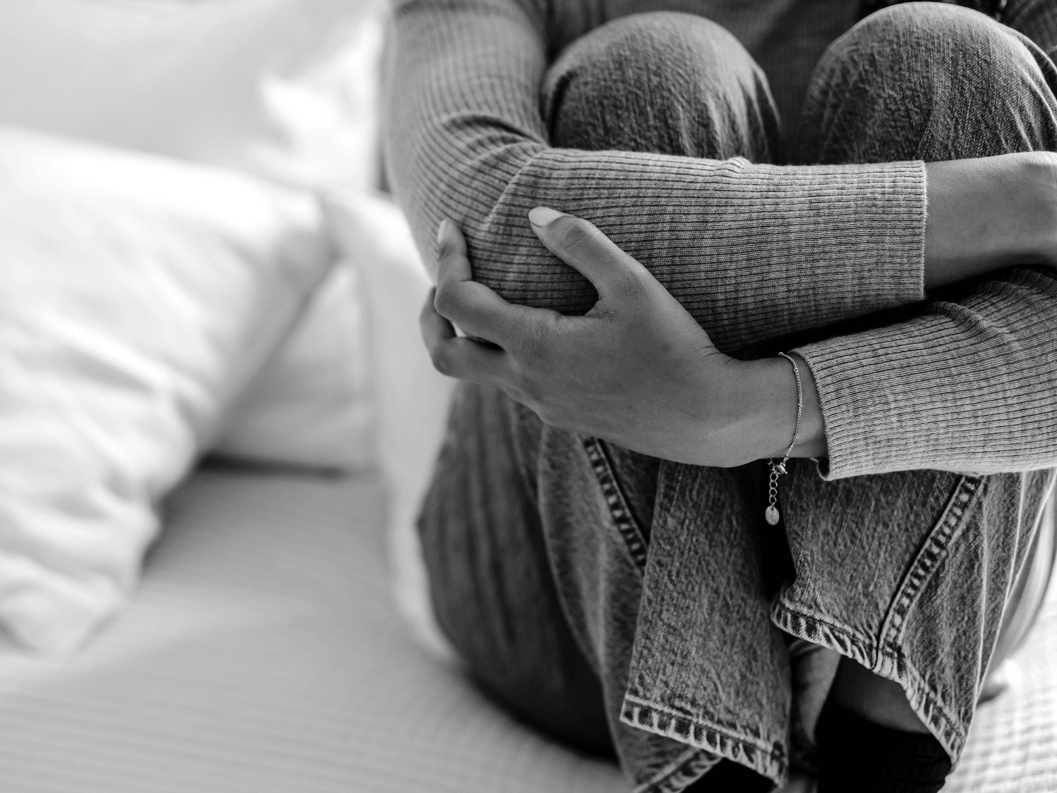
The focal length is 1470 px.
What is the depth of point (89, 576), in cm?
89.5
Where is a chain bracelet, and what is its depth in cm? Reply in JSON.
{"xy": [780, 466], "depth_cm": 65.7}
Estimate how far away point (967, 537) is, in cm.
65.5
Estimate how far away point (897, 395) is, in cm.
62.1
